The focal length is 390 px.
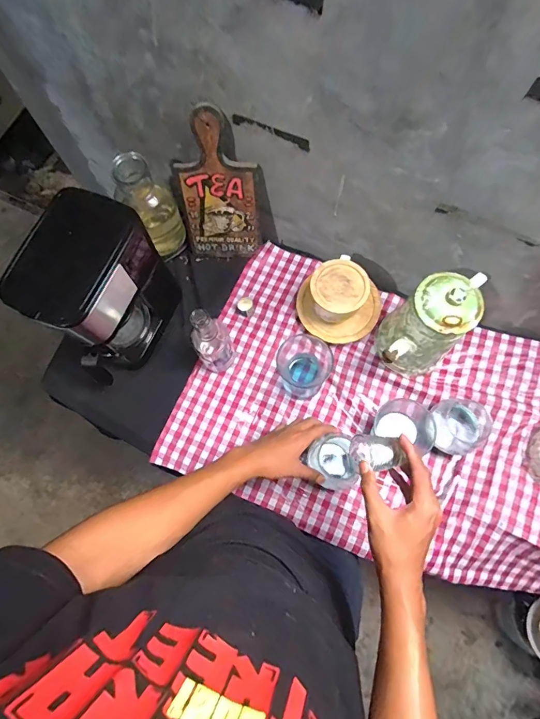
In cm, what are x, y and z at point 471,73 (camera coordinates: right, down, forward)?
(20.5, -29.1, 39.9)

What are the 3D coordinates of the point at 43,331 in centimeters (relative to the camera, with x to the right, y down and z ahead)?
(-93.9, -11.7, 163.0)

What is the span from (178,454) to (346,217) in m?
0.517

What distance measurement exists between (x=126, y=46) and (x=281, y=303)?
47.0 cm

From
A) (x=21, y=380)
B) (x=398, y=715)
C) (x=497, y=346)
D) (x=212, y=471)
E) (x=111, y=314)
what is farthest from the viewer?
(x=21, y=380)

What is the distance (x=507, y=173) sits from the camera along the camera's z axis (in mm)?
485

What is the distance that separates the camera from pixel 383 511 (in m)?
0.423

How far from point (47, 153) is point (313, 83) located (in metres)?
2.455

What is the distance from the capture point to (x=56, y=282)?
0.578 meters

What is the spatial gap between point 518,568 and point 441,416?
280 mm

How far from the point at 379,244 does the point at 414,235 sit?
0.069 metres

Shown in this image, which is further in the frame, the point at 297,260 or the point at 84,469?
the point at 84,469

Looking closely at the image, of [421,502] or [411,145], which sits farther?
[411,145]

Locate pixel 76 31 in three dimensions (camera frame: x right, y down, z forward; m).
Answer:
(-0.291, -0.496, 0.593)

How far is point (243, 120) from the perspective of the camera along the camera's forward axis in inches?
23.61

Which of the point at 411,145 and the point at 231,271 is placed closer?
the point at 411,145

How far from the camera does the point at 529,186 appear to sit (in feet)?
1.603

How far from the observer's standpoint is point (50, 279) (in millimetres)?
576

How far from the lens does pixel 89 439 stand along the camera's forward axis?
4.728ft

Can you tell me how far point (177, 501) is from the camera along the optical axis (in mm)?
428

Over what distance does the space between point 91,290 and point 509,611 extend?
1.489m

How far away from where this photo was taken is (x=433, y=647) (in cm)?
128.6

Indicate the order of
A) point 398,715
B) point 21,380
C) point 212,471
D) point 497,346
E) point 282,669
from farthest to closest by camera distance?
1. point 21,380
2. point 497,346
3. point 212,471
4. point 398,715
5. point 282,669
